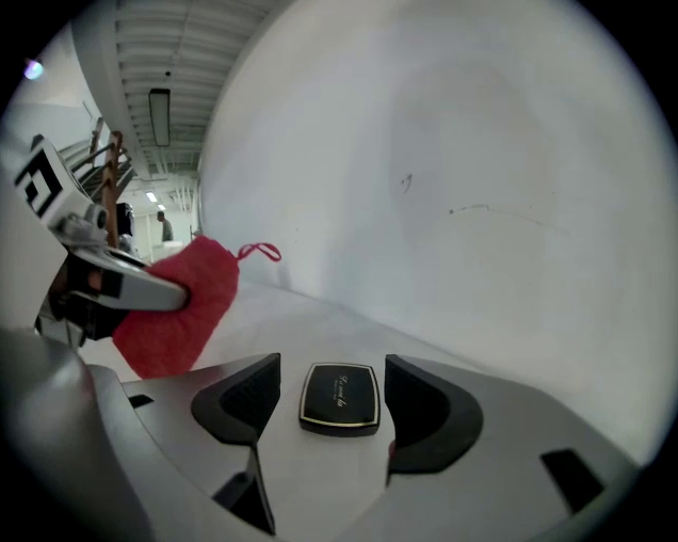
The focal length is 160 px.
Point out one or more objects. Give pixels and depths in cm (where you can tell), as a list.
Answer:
- cloth (207, 284): 12.3 cm
- compact case (340, 399)

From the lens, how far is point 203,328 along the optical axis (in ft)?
0.39

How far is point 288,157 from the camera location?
331mm

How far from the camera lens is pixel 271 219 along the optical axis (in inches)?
16.83

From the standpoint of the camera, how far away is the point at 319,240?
12.28 inches

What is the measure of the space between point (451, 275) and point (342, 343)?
0.17 meters

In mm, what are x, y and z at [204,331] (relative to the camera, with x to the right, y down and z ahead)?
(-128, 56, 120)

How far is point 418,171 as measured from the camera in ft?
0.56

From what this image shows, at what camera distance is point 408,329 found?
0.22m

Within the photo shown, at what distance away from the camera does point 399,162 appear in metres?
0.18

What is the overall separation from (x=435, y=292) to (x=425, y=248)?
0.06 m

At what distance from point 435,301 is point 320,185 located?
27.4cm

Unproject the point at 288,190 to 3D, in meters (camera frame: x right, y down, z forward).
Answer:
(-0.120, -0.192, 0.351)

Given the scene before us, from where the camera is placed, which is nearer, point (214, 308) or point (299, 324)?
point (214, 308)

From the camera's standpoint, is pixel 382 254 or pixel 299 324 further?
pixel 299 324

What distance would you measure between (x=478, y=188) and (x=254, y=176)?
0.60 meters

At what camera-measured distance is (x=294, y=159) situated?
317mm

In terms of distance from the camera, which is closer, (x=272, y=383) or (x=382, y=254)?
(x=272, y=383)
